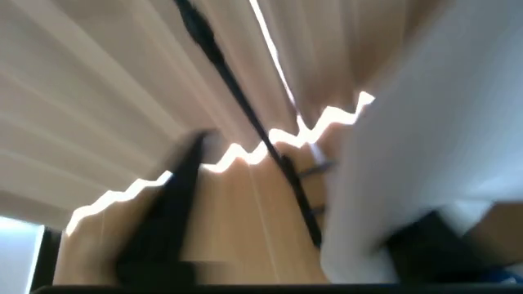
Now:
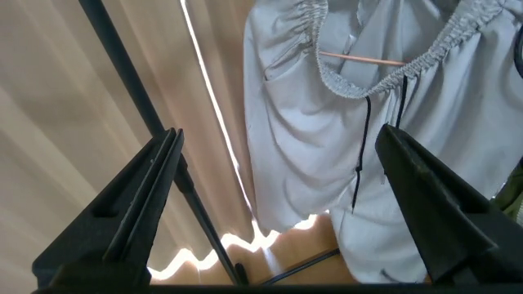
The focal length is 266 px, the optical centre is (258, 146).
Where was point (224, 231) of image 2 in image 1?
[270, 127]
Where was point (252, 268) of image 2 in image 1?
[298, 160]
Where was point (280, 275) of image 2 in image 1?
[326, 165]
